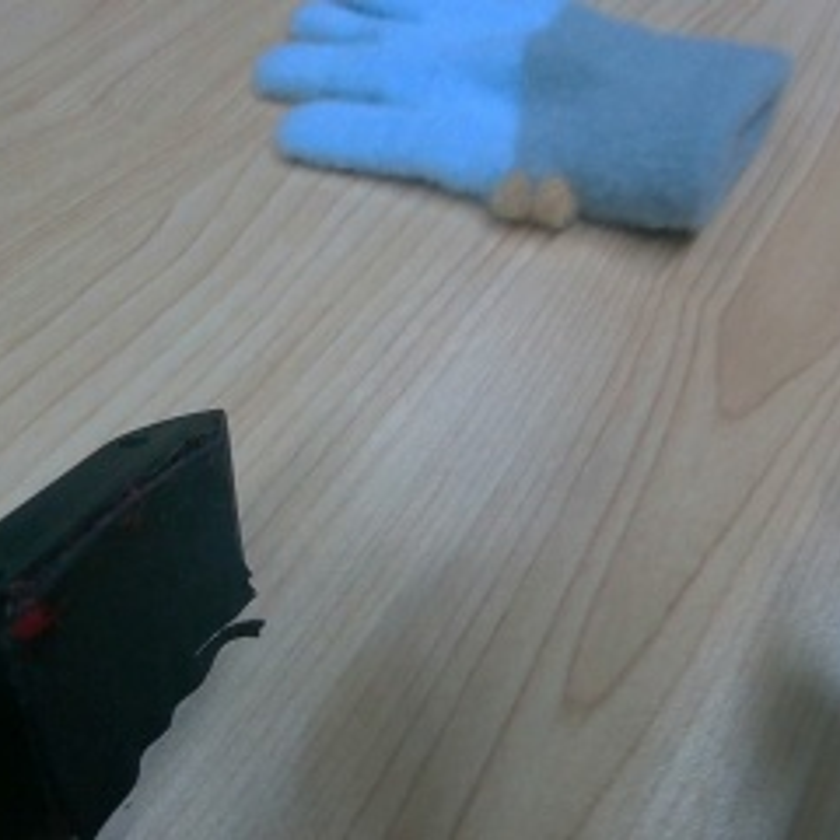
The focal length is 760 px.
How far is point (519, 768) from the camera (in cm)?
10.4
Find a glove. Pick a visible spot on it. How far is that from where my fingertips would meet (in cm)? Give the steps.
Where the fingertips would meet: pixel (593, 471), depth ≈ 11.4 cm
Glove: pixel (540, 85), depth ≈ 17.3 cm
Ahead = object depth - fingertip depth = 17.3 - 11.4 = 5.9 cm
Right of the fingertips ≈ -0.7 cm
Down from the fingertips ≈ -8.4 cm
Straight-line distance = sqrt(ahead^2 + right^2 + down^2) = sqrt(5.9^2 + (-0.7)^2 + (-8.4)^2) = 10.3 cm
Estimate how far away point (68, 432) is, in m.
0.137
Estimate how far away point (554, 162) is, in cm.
16.1
